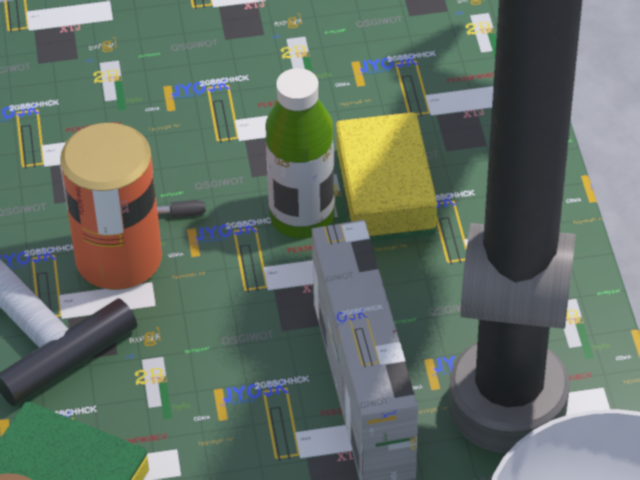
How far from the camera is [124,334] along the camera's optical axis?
1662 millimetres

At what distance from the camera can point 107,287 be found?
66.75 inches

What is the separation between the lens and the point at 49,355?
1630 millimetres

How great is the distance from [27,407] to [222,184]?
0.884 feet

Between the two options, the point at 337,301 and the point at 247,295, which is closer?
the point at 337,301

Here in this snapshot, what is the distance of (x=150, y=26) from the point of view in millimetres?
1886

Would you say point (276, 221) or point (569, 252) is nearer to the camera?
point (569, 252)

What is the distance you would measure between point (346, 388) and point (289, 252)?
7.13 inches

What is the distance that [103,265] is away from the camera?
5.498 feet

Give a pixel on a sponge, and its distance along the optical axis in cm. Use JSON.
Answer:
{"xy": [386, 176], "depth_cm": 172.3}

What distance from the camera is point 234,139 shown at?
1.800 meters

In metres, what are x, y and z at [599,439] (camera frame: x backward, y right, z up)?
(-1.559, 0.194, -0.139)

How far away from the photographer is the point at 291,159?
1663 mm

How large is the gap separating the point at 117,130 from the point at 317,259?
6.91 inches

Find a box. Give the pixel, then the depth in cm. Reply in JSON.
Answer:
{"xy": [364, 353], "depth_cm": 154.7}

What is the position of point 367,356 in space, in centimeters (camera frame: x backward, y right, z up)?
(-154.5, 3.3, -8.0)

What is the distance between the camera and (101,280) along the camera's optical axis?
5.547ft

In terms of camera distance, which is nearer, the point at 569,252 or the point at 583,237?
the point at 569,252

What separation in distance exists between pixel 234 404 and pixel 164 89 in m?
0.325
